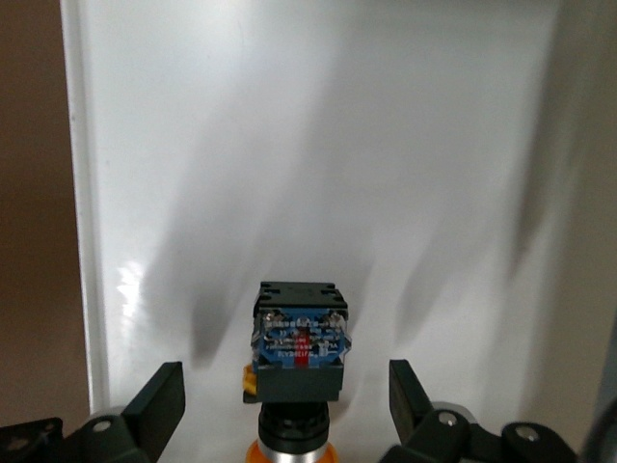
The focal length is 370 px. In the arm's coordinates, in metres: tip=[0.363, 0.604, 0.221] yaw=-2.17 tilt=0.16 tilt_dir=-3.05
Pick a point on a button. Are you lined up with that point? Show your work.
Button: pixel (297, 342)
Spot straight below the gripper: (286, 368)
Offset right in the picture ≈ 0.005 m
Offset up in the picture ≈ 0.013 m
Picture right, in the arm's axes = (cos(yaw), sin(yaw)) = (cos(-2.17), sin(-2.17)) = (-0.564, -0.826)
Picture up, in the arm's axes = (-sin(yaw), cos(yaw)) = (0.826, -0.564)
Move = offset right * picture right + offset up * picture up = 0.005 * (-0.564, -0.826) + 0.013 * (0.826, -0.564) = (0.008, -0.011) m
Goal = tip + move = (0.363, 0.604) + (0.008, -0.011) = (0.371, 0.593) m
Length of the move = sqrt(0.008^2 + (-0.011)^2) = 0.014 m
Lined up (within 0.02 m)? 0.014 < 0.02, so yes
